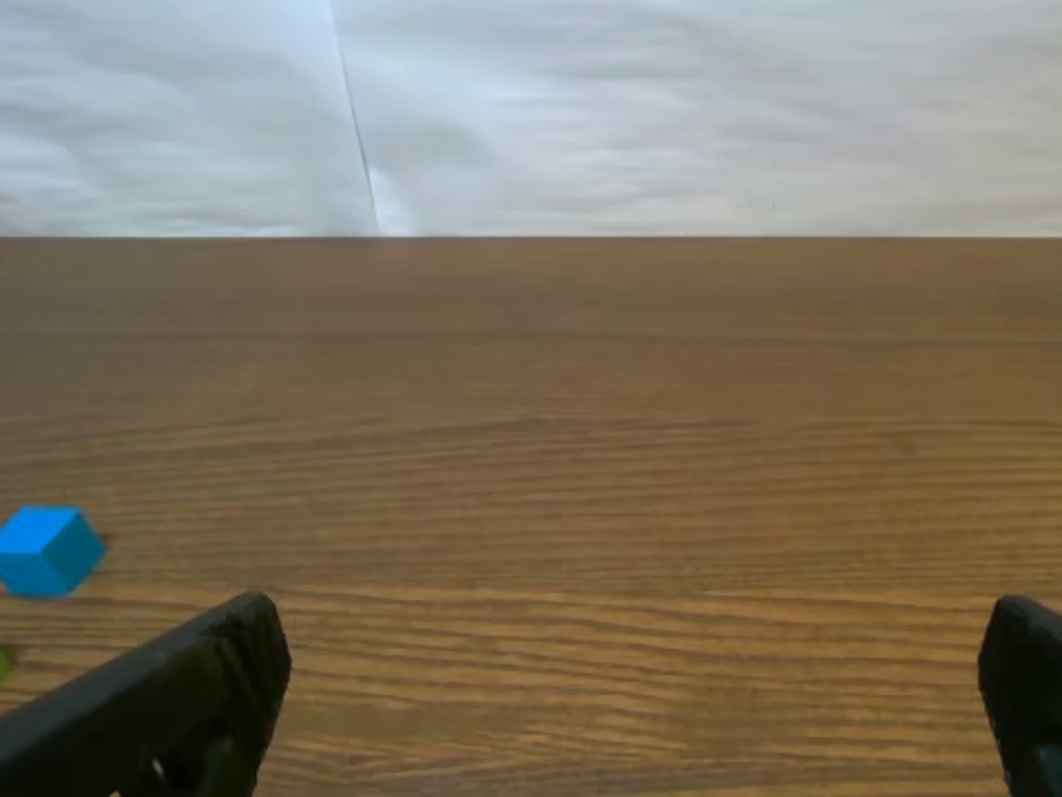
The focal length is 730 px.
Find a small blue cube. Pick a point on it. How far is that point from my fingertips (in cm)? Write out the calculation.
Where the fingertips would meet: pixel (631, 629), depth: about 9.9 cm
Small blue cube: pixel (45, 550), depth: about 29.6 cm
Forward = object depth - fingertip depth = 29.6 - 9.9 = 19.7 cm
Right of the fingertips: about -24.1 cm
Down from the fingertips: about 2.9 cm
Straight-line distance = sqrt(forward^2 + right^2 + down^2) = sqrt(19.7^2 + (-24.1)^2 + 2.9^2) = 31.3 cm
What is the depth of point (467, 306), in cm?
51.5
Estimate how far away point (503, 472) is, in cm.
36.9
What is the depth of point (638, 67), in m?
0.53
